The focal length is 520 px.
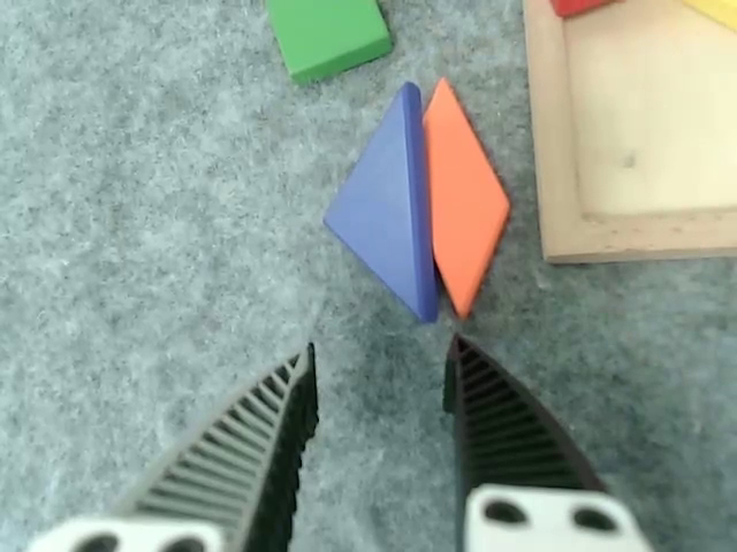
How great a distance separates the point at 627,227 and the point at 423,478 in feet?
0.29

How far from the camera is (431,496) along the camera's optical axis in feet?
0.47

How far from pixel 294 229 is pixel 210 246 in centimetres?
2.8

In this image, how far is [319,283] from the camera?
15.8cm

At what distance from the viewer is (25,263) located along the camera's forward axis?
0.571 ft

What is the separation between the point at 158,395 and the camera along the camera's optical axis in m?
0.16

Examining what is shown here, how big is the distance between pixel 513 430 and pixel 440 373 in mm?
46

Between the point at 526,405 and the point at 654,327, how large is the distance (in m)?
0.06

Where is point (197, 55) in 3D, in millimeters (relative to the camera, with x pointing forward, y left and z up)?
(181, 54, 74)

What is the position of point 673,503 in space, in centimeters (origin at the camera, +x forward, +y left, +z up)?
(13.3, -8.0, -5.9)

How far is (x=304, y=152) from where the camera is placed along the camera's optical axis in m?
0.17

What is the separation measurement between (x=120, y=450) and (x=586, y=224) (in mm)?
151

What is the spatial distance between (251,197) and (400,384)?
7.4 centimetres

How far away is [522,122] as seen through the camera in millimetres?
156

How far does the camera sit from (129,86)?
0.600 ft

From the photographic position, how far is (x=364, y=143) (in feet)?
0.54

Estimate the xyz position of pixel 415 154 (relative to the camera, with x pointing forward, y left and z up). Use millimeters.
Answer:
(149, -17, 33)

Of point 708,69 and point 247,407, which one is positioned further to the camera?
point 708,69

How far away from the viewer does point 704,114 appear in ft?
0.49

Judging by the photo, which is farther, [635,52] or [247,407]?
[635,52]
